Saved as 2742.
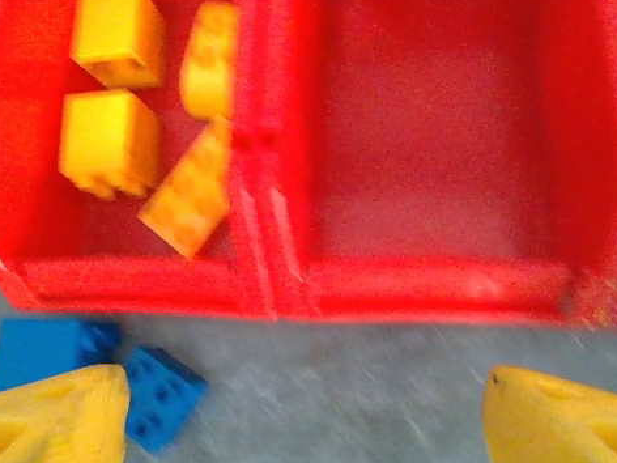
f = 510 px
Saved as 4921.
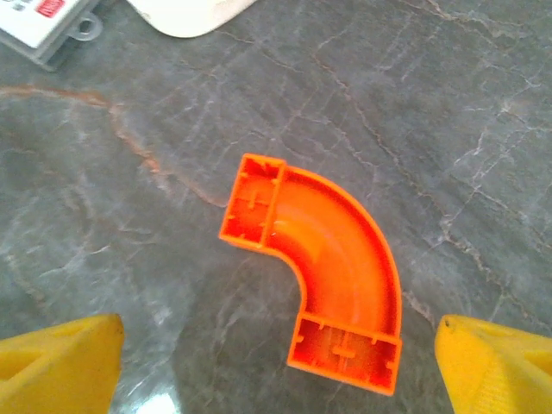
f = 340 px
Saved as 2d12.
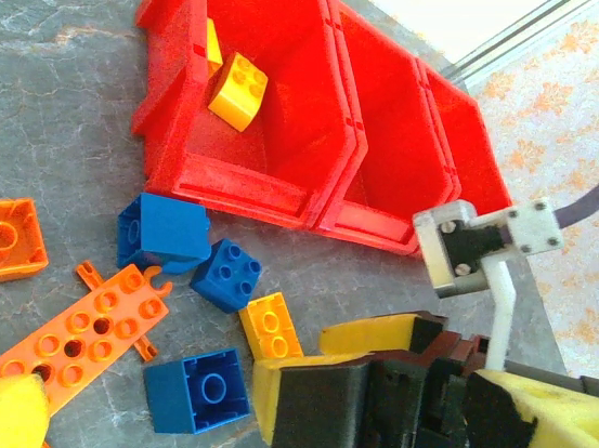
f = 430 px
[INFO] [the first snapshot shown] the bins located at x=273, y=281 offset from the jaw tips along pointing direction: 8.8 centimetres.
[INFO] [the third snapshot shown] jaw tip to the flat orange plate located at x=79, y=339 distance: 12.0 centimetres.
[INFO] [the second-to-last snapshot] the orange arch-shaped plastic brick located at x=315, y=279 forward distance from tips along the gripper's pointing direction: 2.3 centimetres.
